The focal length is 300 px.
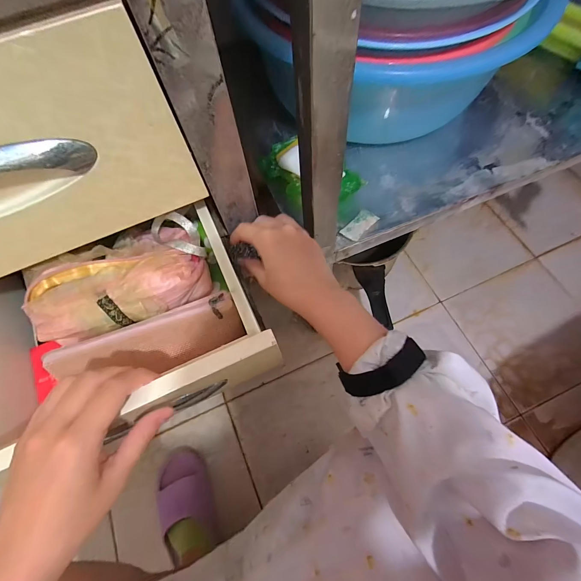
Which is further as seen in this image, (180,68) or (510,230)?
(510,230)

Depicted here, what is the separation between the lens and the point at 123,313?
1.008ft

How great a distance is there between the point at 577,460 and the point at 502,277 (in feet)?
1.328

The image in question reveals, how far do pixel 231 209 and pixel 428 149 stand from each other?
0.337 metres

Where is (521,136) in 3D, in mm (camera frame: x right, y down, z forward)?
(353, -236, 462)

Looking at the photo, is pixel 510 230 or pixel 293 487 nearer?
pixel 293 487

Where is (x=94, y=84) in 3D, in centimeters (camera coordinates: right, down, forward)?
(-11.6, -12.2, 17.9)

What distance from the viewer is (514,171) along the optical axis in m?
0.435

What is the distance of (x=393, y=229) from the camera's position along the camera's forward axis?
419mm

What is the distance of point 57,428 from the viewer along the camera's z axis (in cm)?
18.9

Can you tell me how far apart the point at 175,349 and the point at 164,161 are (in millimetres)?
179

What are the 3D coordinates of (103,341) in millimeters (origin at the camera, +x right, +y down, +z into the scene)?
(-170, 46, 274)

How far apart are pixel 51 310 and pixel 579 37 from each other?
0.812 meters

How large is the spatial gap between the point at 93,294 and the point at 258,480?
0.549m

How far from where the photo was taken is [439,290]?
788 mm

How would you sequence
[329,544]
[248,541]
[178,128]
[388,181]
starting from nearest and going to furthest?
[178,128] → [329,544] → [248,541] → [388,181]

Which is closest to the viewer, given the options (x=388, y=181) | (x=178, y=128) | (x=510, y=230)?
(x=178, y=128)

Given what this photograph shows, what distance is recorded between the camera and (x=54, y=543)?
177mm

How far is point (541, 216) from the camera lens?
93.0 cm

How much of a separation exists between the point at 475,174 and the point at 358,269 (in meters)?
0.280

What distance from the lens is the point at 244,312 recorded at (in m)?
0.296

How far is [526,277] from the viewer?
76.8cm
